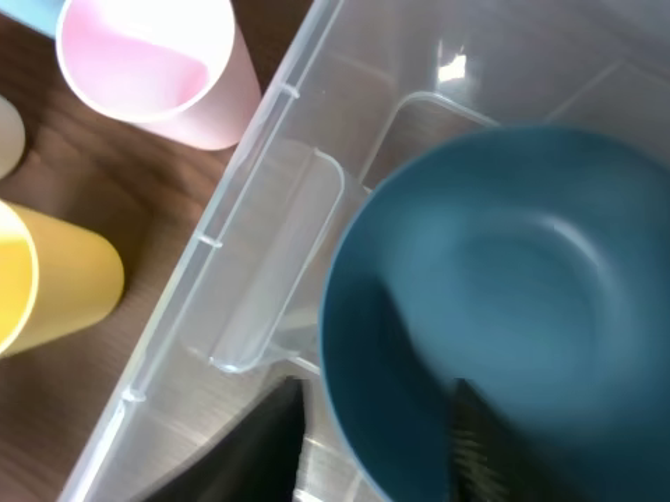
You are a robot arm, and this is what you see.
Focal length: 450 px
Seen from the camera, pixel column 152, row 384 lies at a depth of 5.4 inches.
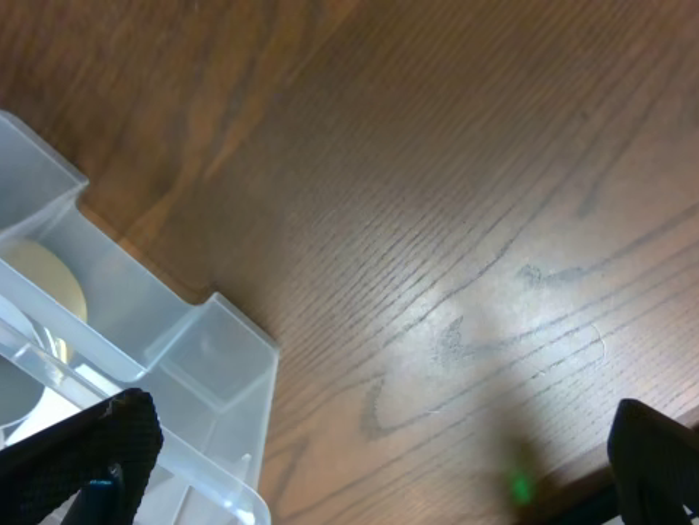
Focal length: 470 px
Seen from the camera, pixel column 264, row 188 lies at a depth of 11.5 inches.
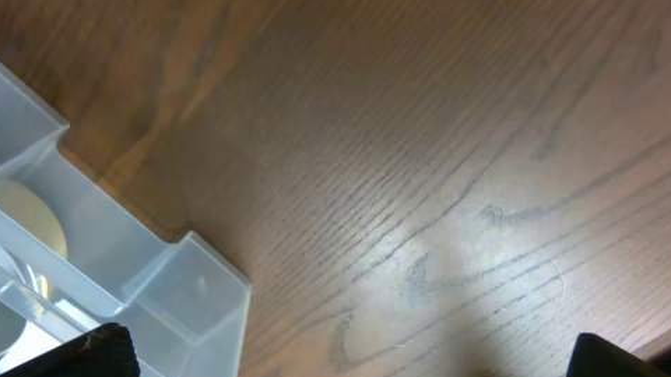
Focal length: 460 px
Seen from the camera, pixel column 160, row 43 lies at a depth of 10.7 inches.
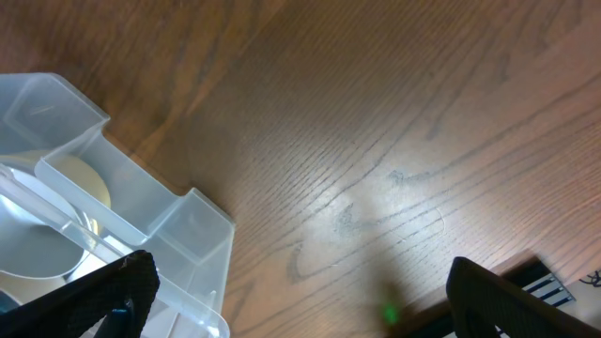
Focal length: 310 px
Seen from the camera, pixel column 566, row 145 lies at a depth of 11.3 inches.
